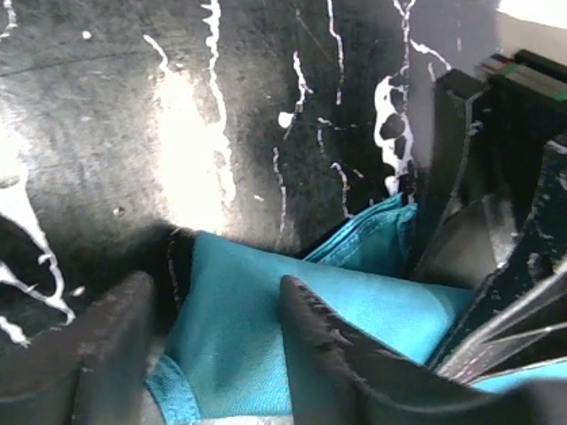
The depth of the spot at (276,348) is 154 mm.
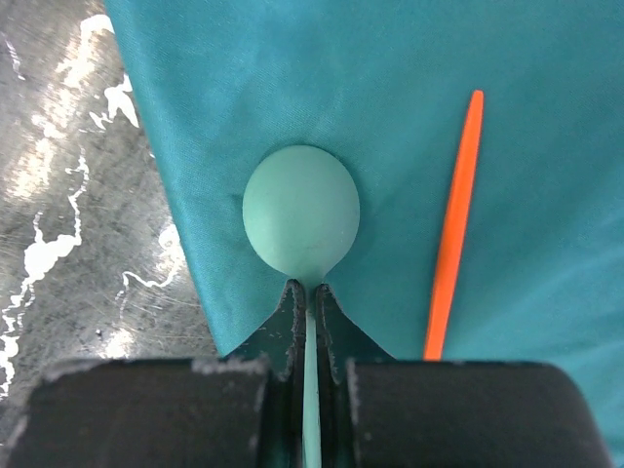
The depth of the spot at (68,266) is 152 mm.
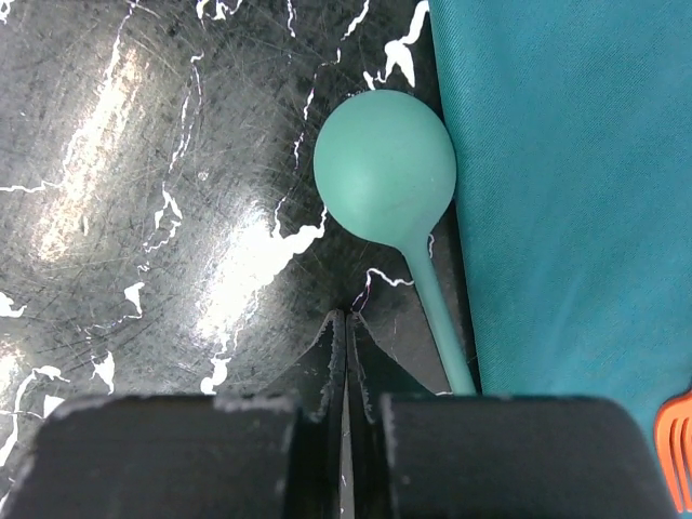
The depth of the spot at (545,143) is 131 mm.
